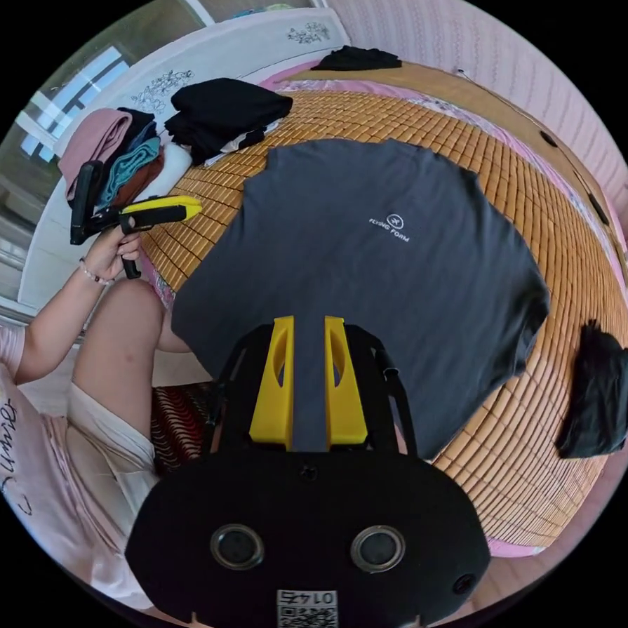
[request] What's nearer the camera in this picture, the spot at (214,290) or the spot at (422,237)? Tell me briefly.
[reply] The closer one is the spot at (422,237).
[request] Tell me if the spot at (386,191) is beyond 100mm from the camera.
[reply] yes
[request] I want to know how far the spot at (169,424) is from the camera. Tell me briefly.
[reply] It's roughly 324mm from the lens.
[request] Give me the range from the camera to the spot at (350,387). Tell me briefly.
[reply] About 73mm.
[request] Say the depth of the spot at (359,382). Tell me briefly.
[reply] Somewhere near 75mm.
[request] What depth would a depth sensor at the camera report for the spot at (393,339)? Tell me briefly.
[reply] About 226mm from the camera.
